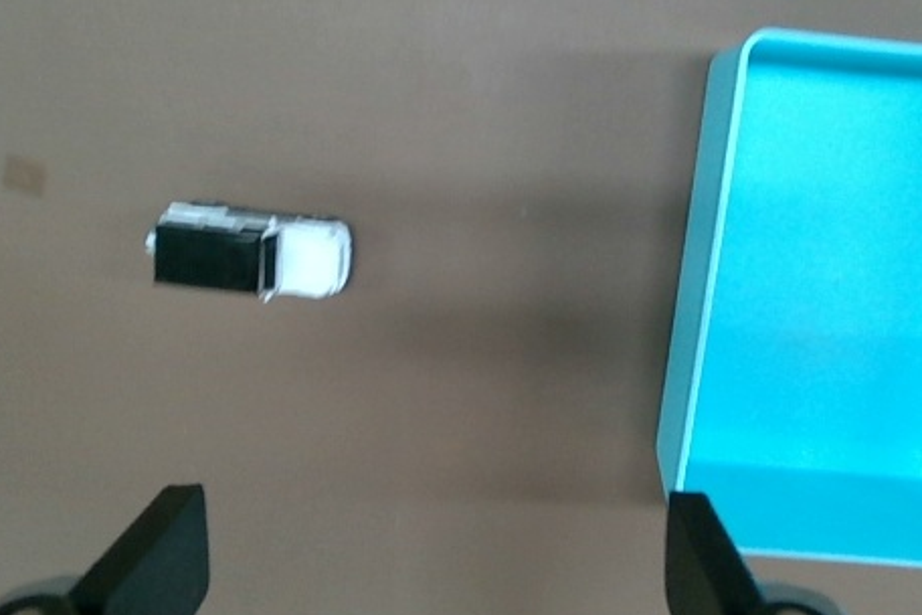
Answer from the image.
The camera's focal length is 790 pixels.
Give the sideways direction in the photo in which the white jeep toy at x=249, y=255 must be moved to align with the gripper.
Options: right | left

right

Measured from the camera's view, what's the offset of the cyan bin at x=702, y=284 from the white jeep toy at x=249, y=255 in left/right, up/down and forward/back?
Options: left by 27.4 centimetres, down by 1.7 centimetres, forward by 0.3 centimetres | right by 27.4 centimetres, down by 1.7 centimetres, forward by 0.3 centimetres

right by 27.4 centimetres, down by 1.7 centimetres, forward by 0.3 centimetres

